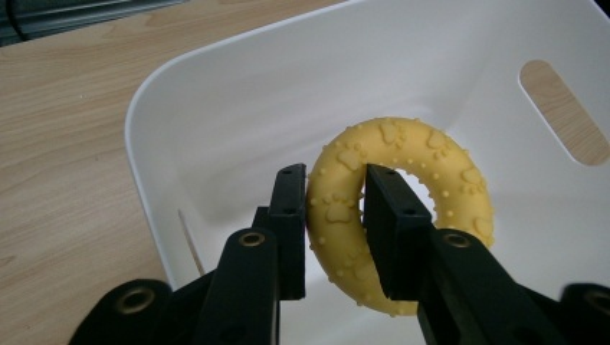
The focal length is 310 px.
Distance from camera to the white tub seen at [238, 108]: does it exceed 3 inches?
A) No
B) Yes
B) Yes
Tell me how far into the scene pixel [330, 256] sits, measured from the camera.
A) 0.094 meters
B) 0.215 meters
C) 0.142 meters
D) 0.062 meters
A) 0.094 meters
